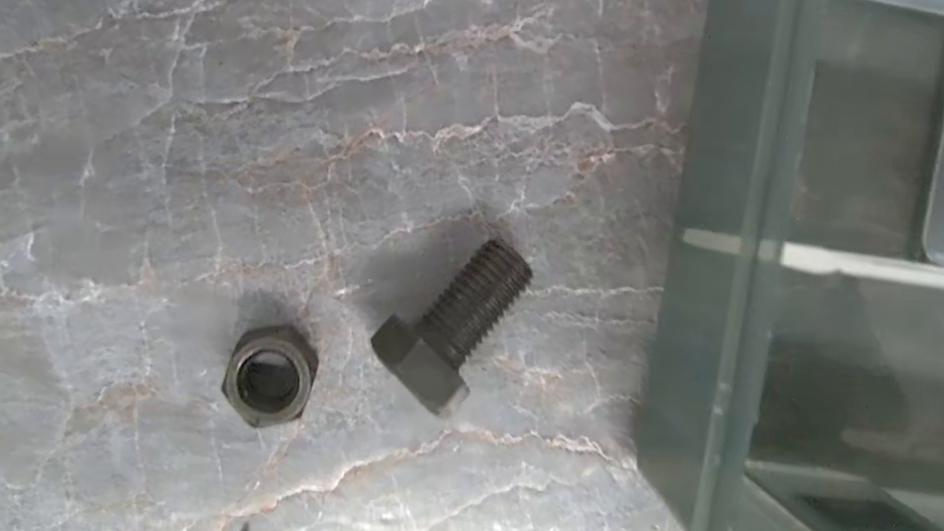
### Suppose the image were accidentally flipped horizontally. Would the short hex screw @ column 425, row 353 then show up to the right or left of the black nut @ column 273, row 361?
left

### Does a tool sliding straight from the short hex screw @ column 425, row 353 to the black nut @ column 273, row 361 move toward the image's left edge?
yes

